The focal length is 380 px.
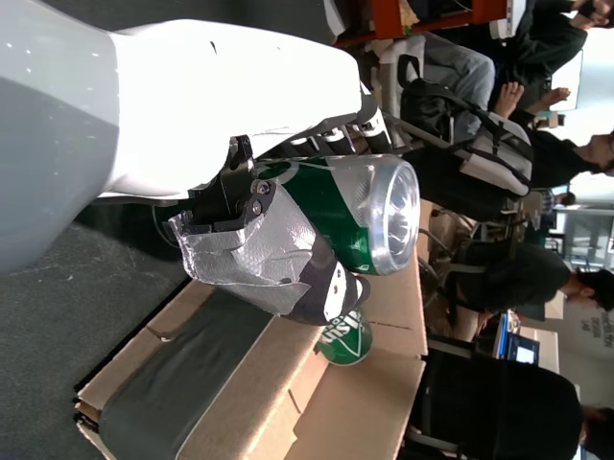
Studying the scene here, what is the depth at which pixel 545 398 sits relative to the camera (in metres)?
1.010

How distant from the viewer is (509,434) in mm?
991

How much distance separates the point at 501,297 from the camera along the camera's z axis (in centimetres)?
155.1

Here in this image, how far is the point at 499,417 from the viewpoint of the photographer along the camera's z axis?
3.323 ft

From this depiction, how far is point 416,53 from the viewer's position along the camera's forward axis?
4.098 feet

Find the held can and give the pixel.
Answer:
(369, 215)

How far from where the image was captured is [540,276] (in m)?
1.480

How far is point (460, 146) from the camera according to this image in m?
1.030
